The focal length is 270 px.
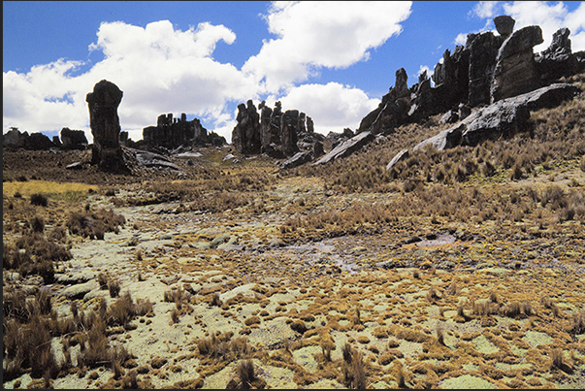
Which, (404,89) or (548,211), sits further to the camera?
(404,89)

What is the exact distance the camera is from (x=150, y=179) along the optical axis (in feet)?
172

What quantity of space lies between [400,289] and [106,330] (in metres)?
8.66

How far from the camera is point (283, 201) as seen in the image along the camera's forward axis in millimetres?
28438

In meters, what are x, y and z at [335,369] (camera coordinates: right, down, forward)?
(0.86, 3.50, 5.40)

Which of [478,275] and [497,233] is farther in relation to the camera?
[497,233]

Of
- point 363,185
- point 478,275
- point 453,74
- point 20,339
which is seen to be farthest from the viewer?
point 453,74

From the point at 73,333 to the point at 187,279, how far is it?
394 cm

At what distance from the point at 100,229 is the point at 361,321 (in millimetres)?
18187

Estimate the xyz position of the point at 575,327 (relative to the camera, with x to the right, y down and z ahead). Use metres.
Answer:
(6.21, 2.89, 5.87)

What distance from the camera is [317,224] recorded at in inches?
709

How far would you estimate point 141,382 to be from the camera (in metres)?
5.35

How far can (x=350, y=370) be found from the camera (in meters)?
5.19

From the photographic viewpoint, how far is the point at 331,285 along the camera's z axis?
9.62 metres

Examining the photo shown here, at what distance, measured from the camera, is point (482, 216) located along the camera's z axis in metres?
13.9

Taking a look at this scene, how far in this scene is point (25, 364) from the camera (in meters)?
5.91

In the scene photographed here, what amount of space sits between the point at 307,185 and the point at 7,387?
3041 cm

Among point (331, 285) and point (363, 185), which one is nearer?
point (331, 285)

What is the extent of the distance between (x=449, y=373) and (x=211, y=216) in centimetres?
2188

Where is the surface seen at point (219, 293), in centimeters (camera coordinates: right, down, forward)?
(-259, 348, 952)

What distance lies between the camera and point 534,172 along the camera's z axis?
19062mm

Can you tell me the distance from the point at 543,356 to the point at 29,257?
18.0 metres

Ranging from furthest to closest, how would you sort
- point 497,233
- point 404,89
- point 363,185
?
1. point 404,89
2. point 363,185
3. point 497,233
